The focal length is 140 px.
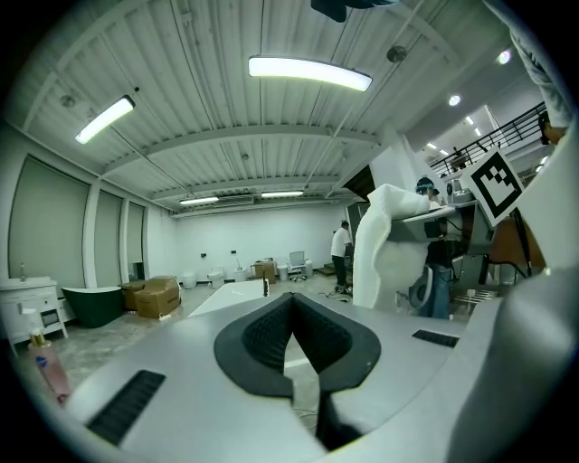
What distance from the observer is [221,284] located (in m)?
4.107

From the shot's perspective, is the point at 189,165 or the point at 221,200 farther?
the point at 221,200

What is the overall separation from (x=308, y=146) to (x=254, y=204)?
2839 millimetres

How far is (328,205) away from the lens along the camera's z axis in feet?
17.764

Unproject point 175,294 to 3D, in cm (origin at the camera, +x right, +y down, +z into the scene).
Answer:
(-244.2, 138.8, 223.8)

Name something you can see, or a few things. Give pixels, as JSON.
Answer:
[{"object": "towel", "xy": [384, 245]}]

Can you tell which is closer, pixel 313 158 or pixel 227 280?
pixel 313 158

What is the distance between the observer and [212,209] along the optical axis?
434.1cm

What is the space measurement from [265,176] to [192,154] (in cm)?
182.8

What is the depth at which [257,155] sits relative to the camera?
8.392 ft

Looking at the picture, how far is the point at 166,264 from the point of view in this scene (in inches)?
141.43

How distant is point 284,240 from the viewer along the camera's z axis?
499.7 cm

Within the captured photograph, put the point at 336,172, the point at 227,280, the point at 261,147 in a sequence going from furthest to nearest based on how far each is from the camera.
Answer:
the point at 227,280 → the point at 336,172 → the point at 261,147

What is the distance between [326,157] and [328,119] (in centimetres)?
112.9

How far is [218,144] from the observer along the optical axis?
1.996 m

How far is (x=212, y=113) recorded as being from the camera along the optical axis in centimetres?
136.6

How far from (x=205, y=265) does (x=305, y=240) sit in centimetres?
379.7

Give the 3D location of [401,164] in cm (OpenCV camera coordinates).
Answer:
(177.6, -105.2, 176.5)
